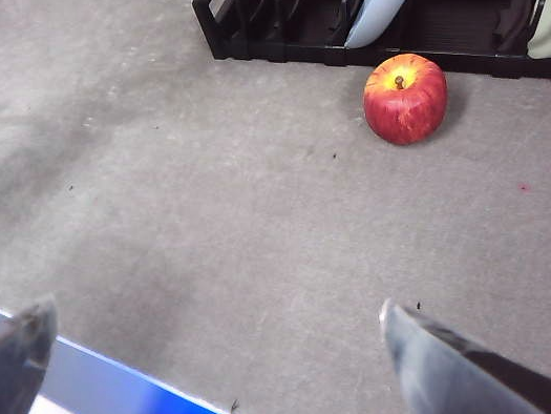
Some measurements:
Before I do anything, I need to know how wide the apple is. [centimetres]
7.1 cm
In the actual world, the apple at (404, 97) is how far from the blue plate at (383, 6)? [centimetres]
7.9 cm
